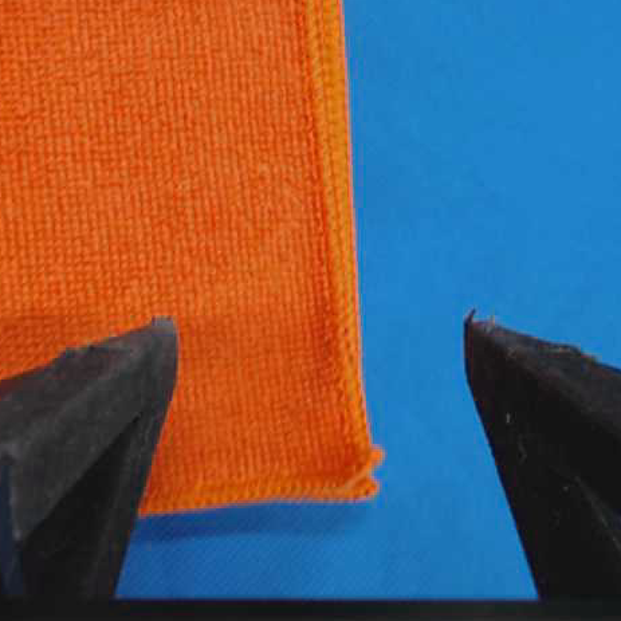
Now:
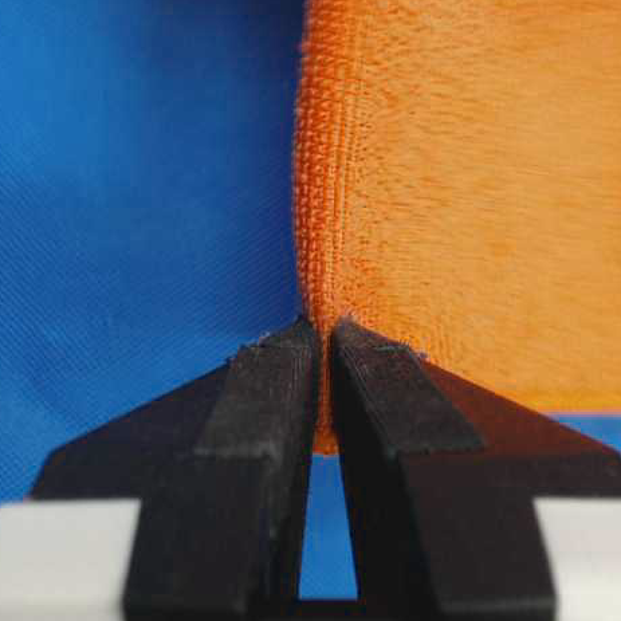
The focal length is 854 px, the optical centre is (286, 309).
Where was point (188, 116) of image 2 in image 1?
out of view
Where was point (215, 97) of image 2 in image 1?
out of view
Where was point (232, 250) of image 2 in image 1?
out of view
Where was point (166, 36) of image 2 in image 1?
out of view
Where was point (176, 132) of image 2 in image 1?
out of view
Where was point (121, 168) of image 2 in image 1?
out of view
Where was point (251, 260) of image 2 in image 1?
out of view
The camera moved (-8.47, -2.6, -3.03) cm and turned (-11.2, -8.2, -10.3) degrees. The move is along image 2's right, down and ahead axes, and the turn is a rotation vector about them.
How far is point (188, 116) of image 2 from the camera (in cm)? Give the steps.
In image 1: out of view, so can't triangulate
Depth ≈ 21.6 cm
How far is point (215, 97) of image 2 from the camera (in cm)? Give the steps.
In image 1: out of view, so can't triangulate
Depth ≈ 21.5 cm
